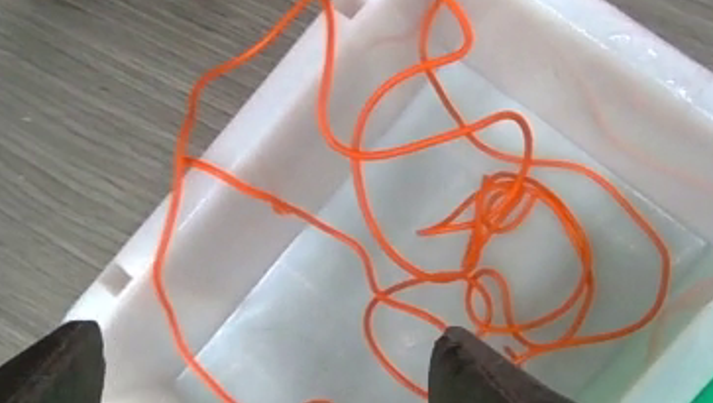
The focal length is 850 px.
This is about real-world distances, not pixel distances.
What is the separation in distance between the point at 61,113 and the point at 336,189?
0.109 metres

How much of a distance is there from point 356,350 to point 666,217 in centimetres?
10.1

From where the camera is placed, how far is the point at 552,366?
10.15 inches

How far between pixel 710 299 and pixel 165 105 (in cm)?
18.9

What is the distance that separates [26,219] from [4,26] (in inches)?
3.00

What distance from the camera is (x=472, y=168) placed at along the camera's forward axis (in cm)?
27.3

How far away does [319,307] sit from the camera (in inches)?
10.75

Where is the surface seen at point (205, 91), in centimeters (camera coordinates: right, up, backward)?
(-5.3, 3.8, -29.6)

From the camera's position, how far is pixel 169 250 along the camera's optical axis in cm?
20.5

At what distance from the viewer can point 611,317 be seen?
0.847ft

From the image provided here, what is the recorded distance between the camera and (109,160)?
29.7 centimetres

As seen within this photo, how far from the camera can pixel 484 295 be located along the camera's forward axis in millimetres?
265

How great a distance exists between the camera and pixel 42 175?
30.0 centimetres

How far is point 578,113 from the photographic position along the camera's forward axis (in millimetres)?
245

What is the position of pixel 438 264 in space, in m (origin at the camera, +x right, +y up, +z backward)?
(0.025, -0.020, -0.270)

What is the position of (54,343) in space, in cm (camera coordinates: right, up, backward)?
(-4.7, -2.2, -12.7)

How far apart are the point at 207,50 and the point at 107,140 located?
48 mm

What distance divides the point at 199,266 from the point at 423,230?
0.080 m
